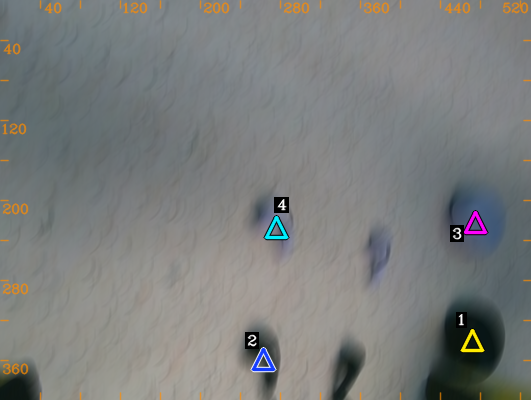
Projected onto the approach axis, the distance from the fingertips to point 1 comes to 16.0 centimeters.
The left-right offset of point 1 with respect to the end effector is 17.2 centimeters right.
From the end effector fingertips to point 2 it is 12.9 centimeters.
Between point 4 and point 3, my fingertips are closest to point 4.
